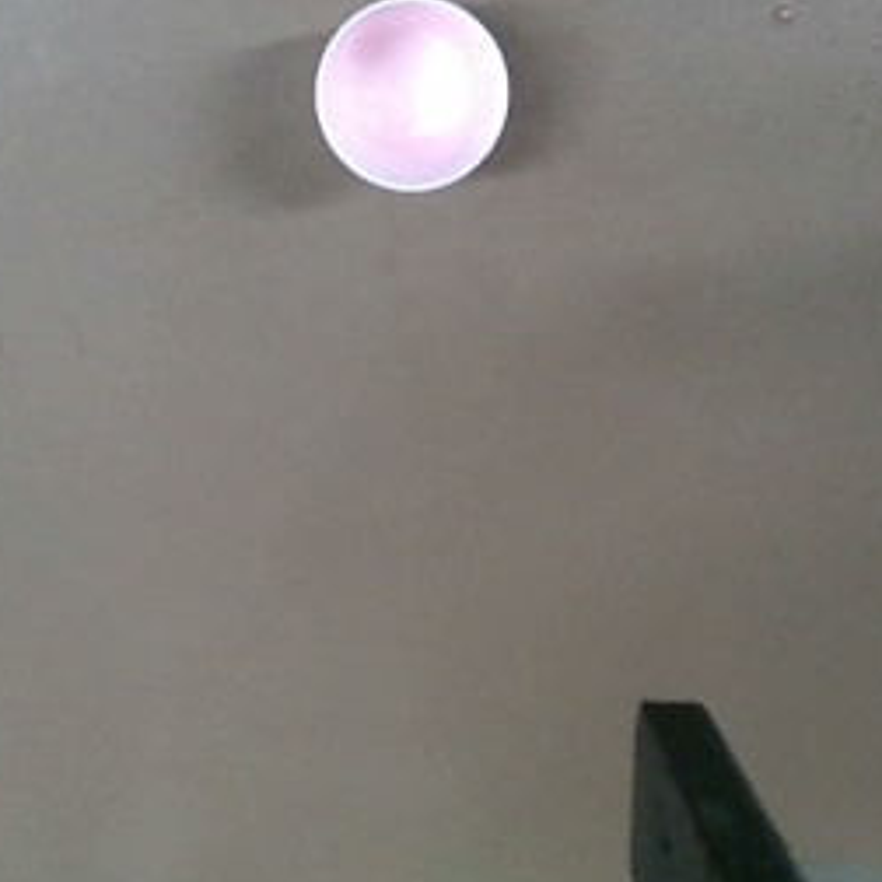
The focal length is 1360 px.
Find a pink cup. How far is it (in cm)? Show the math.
Location: (414, 92)
Opposite edges: (316, 96), (509, 96)
Size in the image = 509 - 316 = 193 px
Physical size ≈ 8.0 cm
Depth = focal length * physical size / size in the image = 1360 * 8.0 / 193 = 56.4 cm
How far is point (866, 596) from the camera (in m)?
0.666
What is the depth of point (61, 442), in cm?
65.2
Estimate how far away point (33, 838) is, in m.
0.693
